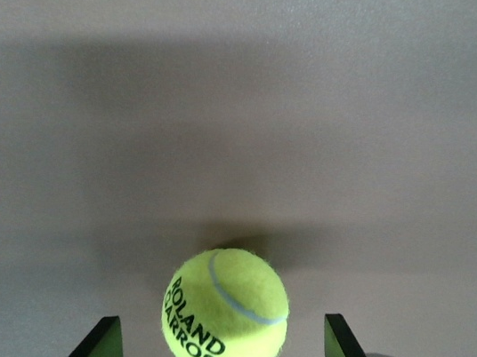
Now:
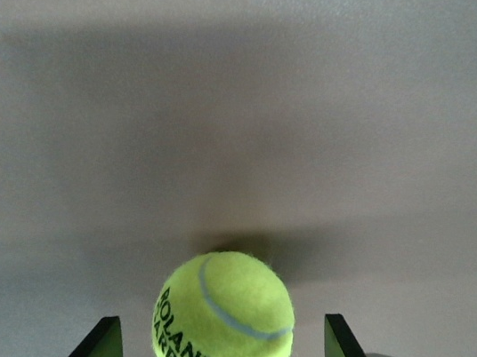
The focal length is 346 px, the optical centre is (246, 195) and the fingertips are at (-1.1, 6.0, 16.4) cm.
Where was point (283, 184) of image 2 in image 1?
[284, 190]
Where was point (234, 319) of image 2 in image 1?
[240, 304]
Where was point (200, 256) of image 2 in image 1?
[208, 251]
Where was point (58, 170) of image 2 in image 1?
[77, 170]
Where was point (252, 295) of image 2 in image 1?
[255, 285]
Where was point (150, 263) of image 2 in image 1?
[158, 256]
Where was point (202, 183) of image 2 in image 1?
[212, 185]
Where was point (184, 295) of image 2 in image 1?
[196, 283]
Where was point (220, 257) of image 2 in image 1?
[226, 253]
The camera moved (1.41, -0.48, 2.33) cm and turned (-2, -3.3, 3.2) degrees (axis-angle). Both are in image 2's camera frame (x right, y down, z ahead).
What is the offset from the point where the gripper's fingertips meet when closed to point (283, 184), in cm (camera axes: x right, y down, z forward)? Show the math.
In image 1: (284, 190)
Lens distortion: small
Corrected for the turn = (284, 190) rotated by (2, 3.3, -3.2) degrees = (304, 175)
Parallax in x = 304 − 283 = 21 px
Pixels from centre = 304 − 246 = 58 px
Depth = (focal length × move right − pixels from centre × move ahead) / parallax = (346 × 1.41 − 58 × 2.33) / 21 = (487.86 − 135.14) / 21 = 352.72 / 21 = 16.8 cm
Right of the camera = (x − centre x) × depth / focal length = (283 − 246) × 16.8 / 346 = 1.8 cm
Down from the camera = (y − centre y) × depth / focal length = (184 − 195) × 16.8 / 346 = -0.5 cm
Offset = (right, down, depth) − fingertips = (1.8, -0.5, 16.8) − (-1.1, 6.0, 16.4) = (2.9, -6.5, 0.4) cm
Between the fingers? no
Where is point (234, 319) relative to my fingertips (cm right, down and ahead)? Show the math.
In image 1: (240, 304)
Lens distortion: small
Corrected for the turn = (240, 304) rotated by (2, 3.3, -3.2) degrees = (266, 291)
Parallax in x = 266 − 234 = 32 px
Pixels from centre = 266 − 246 = 20 px
Depth = (focal length × move right − pixels from centre × move ahead) / parallax = (346 × 1.41 − 20 × 2.33) / 32 = (487.86 − 46.6) / 32 = 441.26 / 32 = 13.8 cm
Right of the camera = (x − centre x) × depth / focal length = (234 − 246) × 13.8 / 346 = -0.5 cm
Down from the camera = (y − centre y) × depth / focal length = (319 − 195) × 13.8 / 346 = 4.9 cm
Offset = (right, down, depth) − fingertips = (-0.5, 4.9, 13.8) − (-1.1, 6.0, 16.4) = (0.6, -1.1, -2.6) cm
Between the fingers? maybe
